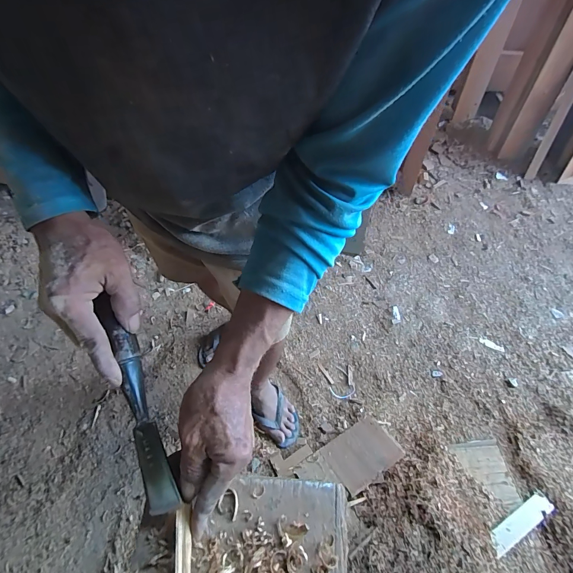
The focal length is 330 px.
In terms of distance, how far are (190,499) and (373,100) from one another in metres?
0.369

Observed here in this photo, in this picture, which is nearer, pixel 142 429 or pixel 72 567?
pixel 142 429

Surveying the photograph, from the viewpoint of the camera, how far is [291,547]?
1.062 ft

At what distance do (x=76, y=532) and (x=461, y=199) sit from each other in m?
1.784

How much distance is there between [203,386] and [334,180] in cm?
22.0

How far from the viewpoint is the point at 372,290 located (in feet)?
4.139

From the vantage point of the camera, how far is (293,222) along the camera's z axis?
0.311m

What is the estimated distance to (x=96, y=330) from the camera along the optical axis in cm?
30.6

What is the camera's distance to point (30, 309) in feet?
3.900

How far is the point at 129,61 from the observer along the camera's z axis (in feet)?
0.610

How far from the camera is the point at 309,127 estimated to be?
0.803 ft

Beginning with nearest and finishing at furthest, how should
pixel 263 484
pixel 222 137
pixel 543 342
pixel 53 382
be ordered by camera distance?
pixel 222 137, pixel 263 484, pixel 53 382, pixel 543 342

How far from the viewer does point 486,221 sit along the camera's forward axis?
1456 millimetres

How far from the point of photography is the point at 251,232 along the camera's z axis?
0.476m

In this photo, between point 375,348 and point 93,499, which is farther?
point 375,348

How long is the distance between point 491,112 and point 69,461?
228.6 cm

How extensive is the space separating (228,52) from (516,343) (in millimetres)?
1339

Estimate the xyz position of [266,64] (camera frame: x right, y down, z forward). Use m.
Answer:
(-0.012, -0.125, 0.188)

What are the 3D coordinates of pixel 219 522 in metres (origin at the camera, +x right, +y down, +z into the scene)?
(-0.067, 0.234, 0.330)

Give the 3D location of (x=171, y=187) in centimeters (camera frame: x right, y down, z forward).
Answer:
(-10.4, -8.9, 30.1)

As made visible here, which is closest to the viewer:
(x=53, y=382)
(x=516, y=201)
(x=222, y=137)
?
(x=222, y=137)

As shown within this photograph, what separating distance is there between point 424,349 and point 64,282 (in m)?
1.102
